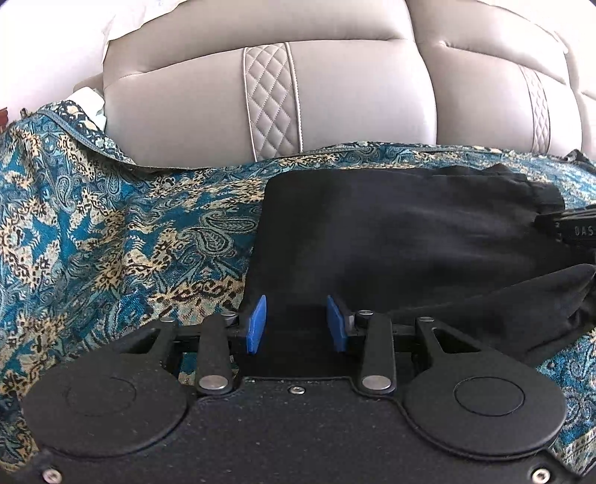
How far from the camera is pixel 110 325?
0.162 meters

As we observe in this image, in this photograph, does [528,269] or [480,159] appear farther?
[480,159]

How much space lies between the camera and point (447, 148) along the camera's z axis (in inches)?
18.29

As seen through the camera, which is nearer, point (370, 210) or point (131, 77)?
point (370, 210)

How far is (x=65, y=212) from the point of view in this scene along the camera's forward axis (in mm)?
302

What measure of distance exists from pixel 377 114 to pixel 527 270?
399 millimetres

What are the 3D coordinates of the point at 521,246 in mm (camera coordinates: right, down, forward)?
(183, 9, 170)

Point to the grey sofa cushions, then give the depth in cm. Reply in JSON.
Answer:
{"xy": [335, 93], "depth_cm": 44.2}

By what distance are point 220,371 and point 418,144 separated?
1.717 ft

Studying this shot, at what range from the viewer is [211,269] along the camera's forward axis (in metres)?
0.219

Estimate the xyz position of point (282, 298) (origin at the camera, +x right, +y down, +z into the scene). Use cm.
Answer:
(-0.8, 3.7, 16.0)

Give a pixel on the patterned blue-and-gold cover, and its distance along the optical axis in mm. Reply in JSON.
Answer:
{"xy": [112, 231], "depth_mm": 328}

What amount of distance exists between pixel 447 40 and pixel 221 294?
2.247ft

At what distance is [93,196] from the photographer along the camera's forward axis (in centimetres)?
36.3

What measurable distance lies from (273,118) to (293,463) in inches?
18.74

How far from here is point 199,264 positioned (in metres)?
0.226

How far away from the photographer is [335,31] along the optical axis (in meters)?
0.440

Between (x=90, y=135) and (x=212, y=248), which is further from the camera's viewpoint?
(x=90, y=135)

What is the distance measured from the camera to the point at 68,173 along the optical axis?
0.332m
